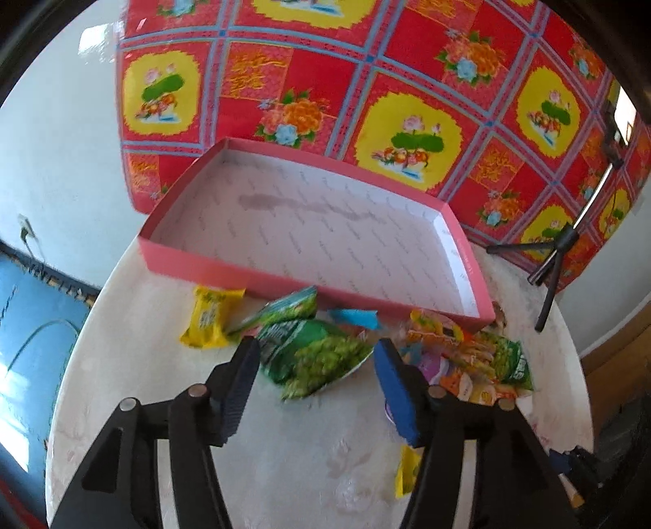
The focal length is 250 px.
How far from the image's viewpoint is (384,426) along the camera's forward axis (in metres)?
0.130

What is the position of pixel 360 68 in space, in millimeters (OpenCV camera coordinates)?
(43, -199, 172)

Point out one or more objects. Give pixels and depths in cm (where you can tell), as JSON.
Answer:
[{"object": "yellow pack", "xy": [208, 318], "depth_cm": 12.8}, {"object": "green pea packet", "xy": [322, 358], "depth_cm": 11.4}, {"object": "blue wrapper", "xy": [354, 318]}, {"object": "pink shallow box", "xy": [191, 261], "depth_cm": 13.4}]

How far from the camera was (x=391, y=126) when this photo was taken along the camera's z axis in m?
0.217

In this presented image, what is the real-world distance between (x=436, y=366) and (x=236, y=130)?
0.958ft

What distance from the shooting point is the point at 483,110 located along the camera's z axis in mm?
177

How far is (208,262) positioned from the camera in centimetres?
13.3

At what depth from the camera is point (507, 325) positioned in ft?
0.741

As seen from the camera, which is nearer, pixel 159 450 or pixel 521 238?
pixel 159 450

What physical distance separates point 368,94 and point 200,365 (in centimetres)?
26.8

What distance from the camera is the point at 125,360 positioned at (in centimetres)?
10.9

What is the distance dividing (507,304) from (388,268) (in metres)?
0.190

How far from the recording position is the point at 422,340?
0.141 meters

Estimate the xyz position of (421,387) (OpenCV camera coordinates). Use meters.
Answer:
(0.039, 0.041, 0.080)

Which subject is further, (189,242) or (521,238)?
(521,238)

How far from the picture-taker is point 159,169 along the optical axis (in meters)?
0.263

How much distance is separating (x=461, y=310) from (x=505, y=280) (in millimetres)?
156

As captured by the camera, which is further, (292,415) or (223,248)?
(223,248)
